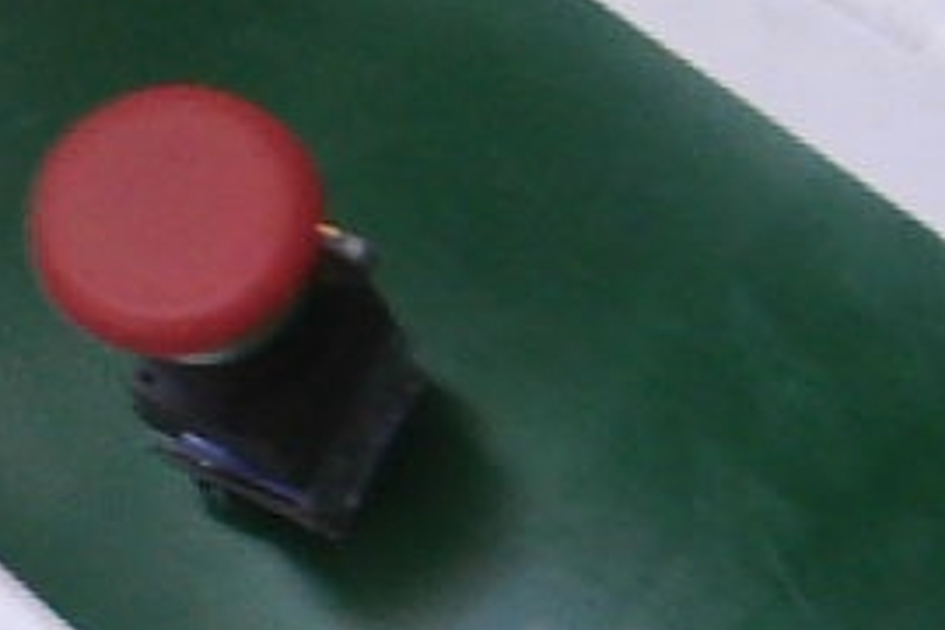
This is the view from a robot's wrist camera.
Operator: will need to grip the large red button, how wide is it
Measure in millimetres.
Robot: Just about 38 mm.
Operator: Depth reading at the large red button? Measure in millimetres.
Robot: Approximately 228 mm.
